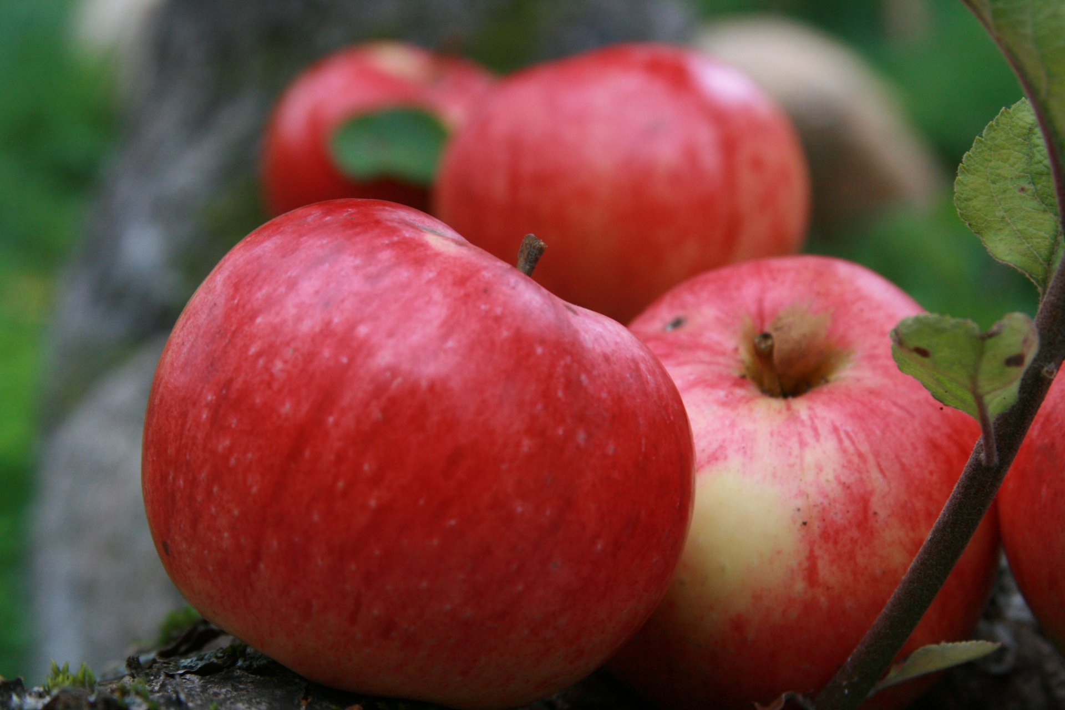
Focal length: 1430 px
<question>The thin stem of leaf seen at (986, 434) width?</question>
<answer>0.2 cm.</answer>
<question>Exceeds 3 cm in width: the apple in background seen at (626, 171)?</question>
<answer>Yes.</answer>
<question>will need to grip the brown apple stem seen at (767, 365), how wide is it</question>
<answer>0.3 cm.</answer>
<question>How far apart, point to point, are the green leaf seen at (966, 359) and the thin stem of leaf seen at (986, 434)?</question>
<answer>1.4 cm.</answer>
<question>What's the real length of the thin stem of leaf seen at (986, 434), longest dimension?</question>
<answer>1.0 cm.</answer>
